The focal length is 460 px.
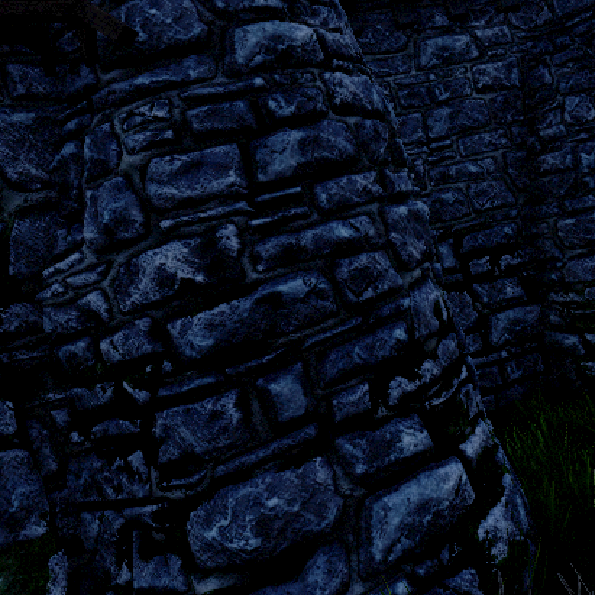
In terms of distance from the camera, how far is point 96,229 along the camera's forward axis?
3.70m

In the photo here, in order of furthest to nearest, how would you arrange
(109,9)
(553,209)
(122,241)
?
(553,209) → (109,9) → (122,241)

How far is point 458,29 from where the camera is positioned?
7782 mm

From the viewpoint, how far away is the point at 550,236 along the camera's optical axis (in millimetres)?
7664

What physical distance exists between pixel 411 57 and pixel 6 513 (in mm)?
8245

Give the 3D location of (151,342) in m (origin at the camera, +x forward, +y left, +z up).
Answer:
(3.67, 1.13, -0.32)

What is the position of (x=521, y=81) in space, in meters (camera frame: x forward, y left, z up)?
(7.97, -4.09, 3.95)

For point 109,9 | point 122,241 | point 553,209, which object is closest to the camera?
point 122,241

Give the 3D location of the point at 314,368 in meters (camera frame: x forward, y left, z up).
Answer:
(3.92, -0.14, -0.55)

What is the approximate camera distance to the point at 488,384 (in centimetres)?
814

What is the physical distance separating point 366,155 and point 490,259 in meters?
4.76

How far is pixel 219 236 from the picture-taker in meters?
3.63

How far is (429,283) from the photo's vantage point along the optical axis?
4.56m

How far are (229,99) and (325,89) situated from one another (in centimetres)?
91

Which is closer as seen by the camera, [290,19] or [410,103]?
[290,19]

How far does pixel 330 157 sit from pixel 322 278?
42.5 inches

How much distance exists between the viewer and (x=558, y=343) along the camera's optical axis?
7.86 metres

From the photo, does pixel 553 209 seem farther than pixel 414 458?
Yes

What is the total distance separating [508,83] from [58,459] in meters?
8.73

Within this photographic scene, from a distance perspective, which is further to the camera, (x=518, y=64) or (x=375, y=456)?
(x=518, y=64)

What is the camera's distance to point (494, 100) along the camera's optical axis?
26.0 feet

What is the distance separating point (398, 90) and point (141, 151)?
5.70m

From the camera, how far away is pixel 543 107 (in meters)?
7.74
